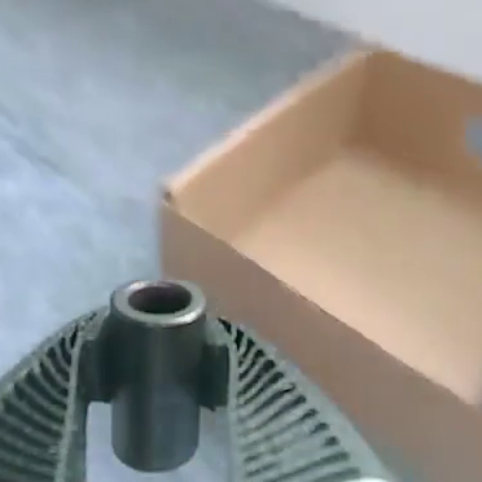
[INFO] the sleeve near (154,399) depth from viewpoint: 107 mm
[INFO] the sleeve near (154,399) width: 19 mm
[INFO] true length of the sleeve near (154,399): 35 mm
